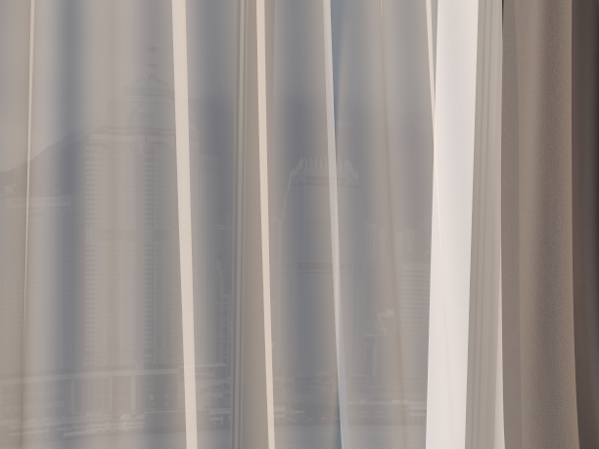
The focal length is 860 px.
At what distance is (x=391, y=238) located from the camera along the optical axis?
2015 millimetres

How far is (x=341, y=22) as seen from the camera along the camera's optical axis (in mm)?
1914

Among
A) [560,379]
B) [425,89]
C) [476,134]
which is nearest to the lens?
[425,89]

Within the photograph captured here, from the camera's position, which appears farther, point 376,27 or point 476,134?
point 476,134

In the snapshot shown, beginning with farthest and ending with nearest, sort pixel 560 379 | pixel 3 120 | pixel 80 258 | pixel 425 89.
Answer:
pixel 560 379, pixel 425 89, pixel 80 258, pixel 3 120

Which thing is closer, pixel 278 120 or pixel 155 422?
pixel 155 422

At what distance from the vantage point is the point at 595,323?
91.3 inches

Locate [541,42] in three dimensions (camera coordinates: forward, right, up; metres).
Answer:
(2.28, 0.66, 0.50)

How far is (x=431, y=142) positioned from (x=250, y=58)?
0.56 metres

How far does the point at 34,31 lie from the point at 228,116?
0.37 m

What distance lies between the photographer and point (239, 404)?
5.77 feet

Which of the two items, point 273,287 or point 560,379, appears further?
point 560,379

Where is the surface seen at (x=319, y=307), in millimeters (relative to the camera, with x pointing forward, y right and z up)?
(1858, 44, -178)

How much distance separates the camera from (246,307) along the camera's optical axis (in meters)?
1.73

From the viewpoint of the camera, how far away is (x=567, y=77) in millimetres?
2271

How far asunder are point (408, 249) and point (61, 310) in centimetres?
85

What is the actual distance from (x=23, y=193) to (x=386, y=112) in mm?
860

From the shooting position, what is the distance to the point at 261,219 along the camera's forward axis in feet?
5.65

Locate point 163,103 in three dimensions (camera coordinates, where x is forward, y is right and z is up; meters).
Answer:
(1.59, -0.24, 0.22)

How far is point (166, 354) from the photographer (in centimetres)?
164

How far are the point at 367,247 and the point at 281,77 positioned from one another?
1.43 feet

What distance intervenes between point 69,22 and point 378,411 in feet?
3.60

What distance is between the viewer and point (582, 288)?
2.34 metres
